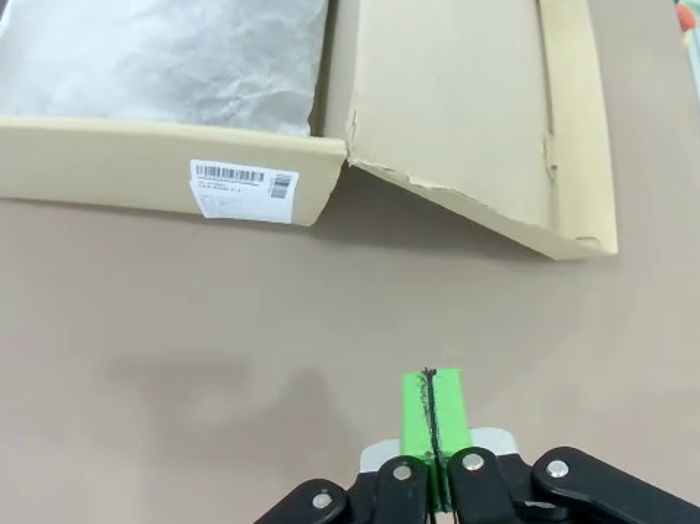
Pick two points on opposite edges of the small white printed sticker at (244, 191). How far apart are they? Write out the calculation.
Actual size ≈ 5.1 cm
Edges: (190, 187), (294, 196)
Size in the image = √((294 - 190)² + (196 - 187)²) = 104 px
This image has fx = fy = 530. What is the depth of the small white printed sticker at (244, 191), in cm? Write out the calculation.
Distance from the camera = focal length · actual size / size in the image = 530 · 5.1 / 104 = 26.0 cm
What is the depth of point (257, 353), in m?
0.31
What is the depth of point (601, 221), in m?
0.34
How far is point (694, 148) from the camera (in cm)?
42.5
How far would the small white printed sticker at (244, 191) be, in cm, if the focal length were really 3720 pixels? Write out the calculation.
Distance from the camera = focal length · actual size / size in the image = 3720 · 5.1 / 104 = 182.4 cm
